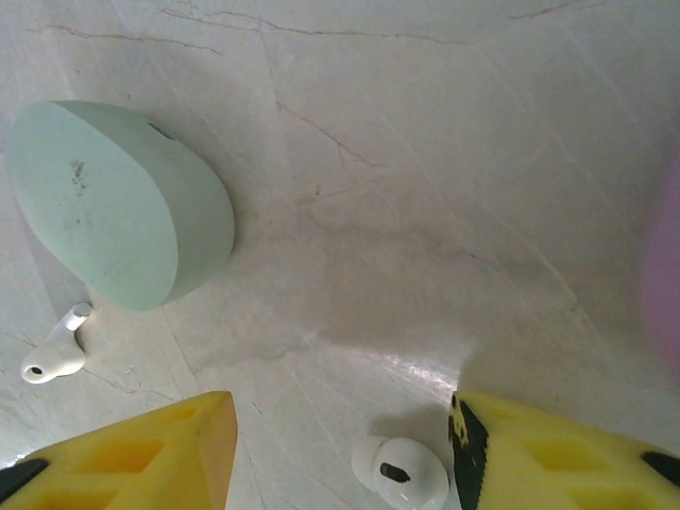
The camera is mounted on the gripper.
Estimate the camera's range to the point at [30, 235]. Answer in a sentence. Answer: Measured from the camera, the point at [30, 235] is 15.4 centimetres away.
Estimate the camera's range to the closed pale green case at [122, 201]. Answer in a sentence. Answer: From the viewpoint of this photo, the closed pale green case at [122, 201] is 8.8 centimetres away.
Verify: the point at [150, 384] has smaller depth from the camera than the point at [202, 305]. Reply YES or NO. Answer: NO
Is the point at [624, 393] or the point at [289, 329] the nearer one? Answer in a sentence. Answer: Comparing the point at [624, 393] and the point at [289, 329], the smaller distance from the camera belongs to the point at [624, 393].
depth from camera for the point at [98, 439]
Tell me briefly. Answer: The depth of the point at [98, 439] is 6.9 centimetres.
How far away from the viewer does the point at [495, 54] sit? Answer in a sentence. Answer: The distance between the lens and the point at [495, 54] is 7.4 centimetres.
